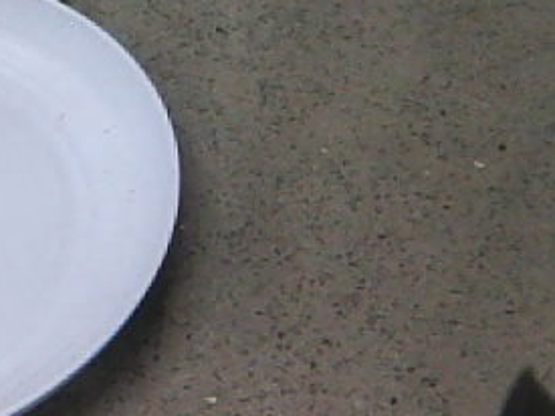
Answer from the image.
### How far is pixel <255, 138> from where the picture was taken?
394 millimetres.

### Give the depth of pixel <233, 85> relative to the camera.
413 millimetres.

### What's the range from the camera to pixel <422, 118>?
414 millimetres.

### In the actual world, pixel <154, 140> is how far from pixel <479, 237>?
124 millimetres.

### What depth does the camera see pixel <154, 140> at?
346 millimetres.

### Pixel <479, 237> closer than 200 millimetres to the lens? Answer yes or no.
No.

### Give me the range from the camera to pixel <291, 366>.
326 millimetres.

